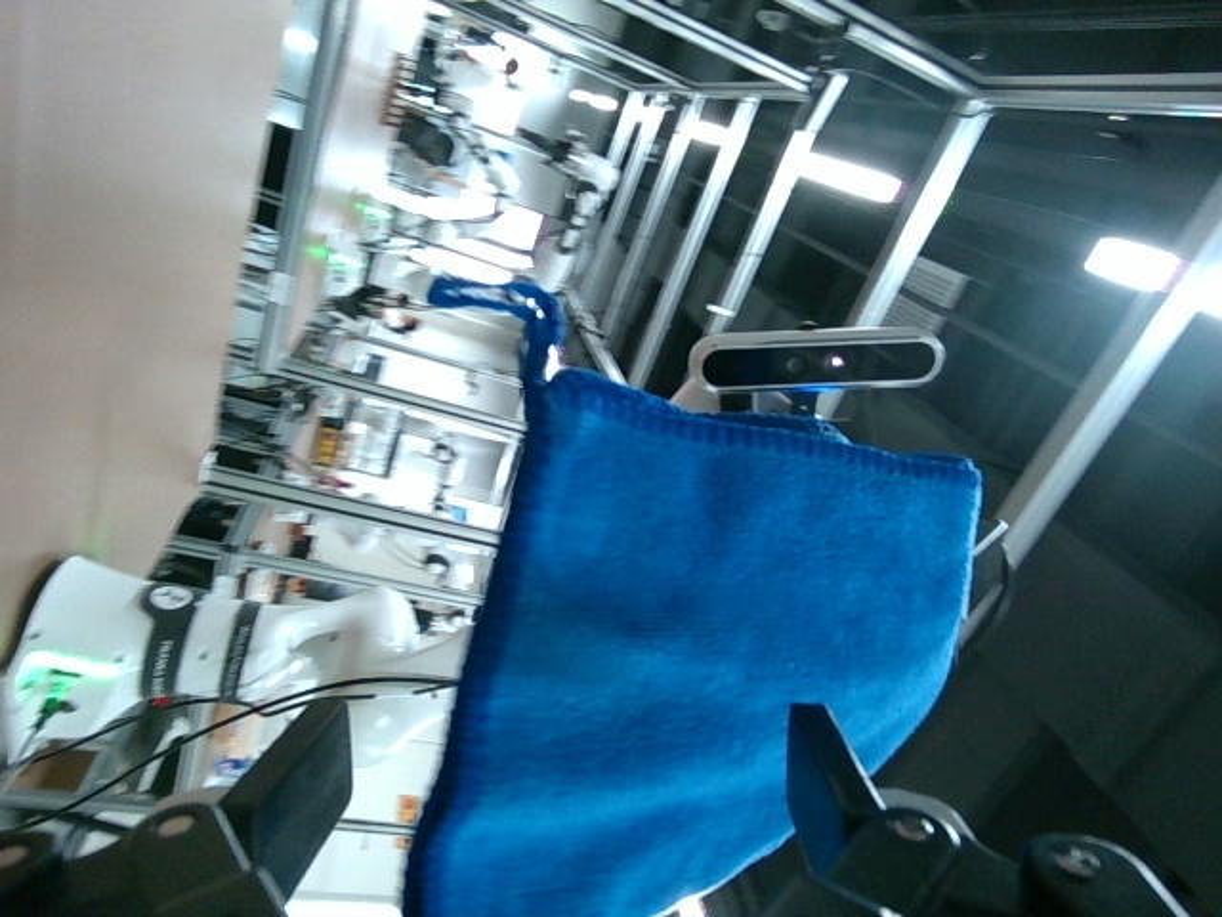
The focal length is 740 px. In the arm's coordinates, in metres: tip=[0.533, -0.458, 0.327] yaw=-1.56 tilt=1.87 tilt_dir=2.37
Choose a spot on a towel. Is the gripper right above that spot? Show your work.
Towel: at (707, 633)
Going straight down, the gripper lands: left of the image
Offset right in the image ≈ 0.030 m
Offset up in the image ≈ -0.018 m
Image right, in the arm's axes = (cos(yaw), sin(yaw)) = (cos(-1.56), sin(-1.56)) = (0.011, -1.000)
Image up, in the arm's axes = (-sin(yaw), cos(yaw)) = (1.000, 0.011)
Move = offset right * image right + offset up * image up = 0.030 * (0.011, -1.000) + (-0.018) * (1.000, 0.011) = (-0.018, -0.030) m
Goal = tip + move = (0.533, -0.458) + (-0.018, -0.030) = (0.515, -0.488) m
Length of the move = sqrt((-0.018)^2 + (-0.030)^2) = 0.035 m
Lined up (within 0.02 m)? 0.035 >= 0.02, so no
